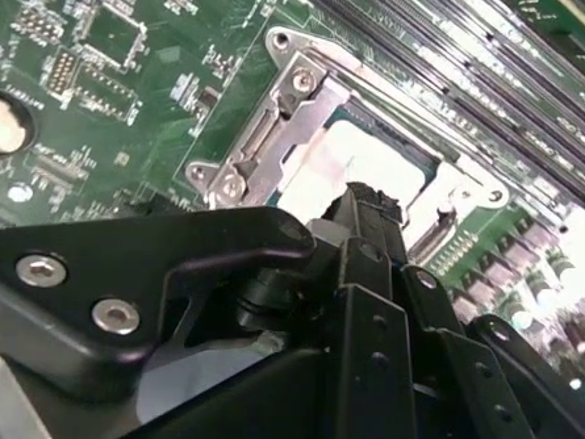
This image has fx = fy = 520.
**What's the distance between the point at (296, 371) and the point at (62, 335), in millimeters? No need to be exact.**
34mm or so.

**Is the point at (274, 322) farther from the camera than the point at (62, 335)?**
yes

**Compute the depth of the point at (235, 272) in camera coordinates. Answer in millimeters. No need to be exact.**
102mm, roughly.

